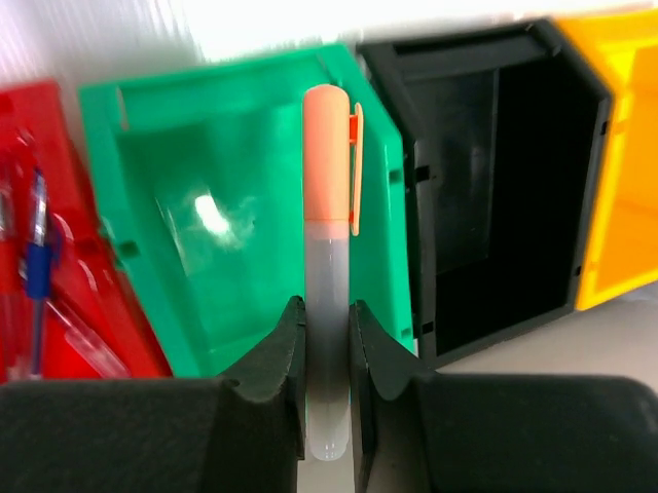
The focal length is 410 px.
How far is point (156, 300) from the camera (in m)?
0.162
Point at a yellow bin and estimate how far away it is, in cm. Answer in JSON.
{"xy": [618, 45], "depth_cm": 23.5}
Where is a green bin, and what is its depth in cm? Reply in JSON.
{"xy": [195, 149], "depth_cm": 21.4}
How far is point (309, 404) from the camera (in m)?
0.119
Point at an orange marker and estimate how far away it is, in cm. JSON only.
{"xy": [332, 128], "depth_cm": 11.4}
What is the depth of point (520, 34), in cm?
22.3
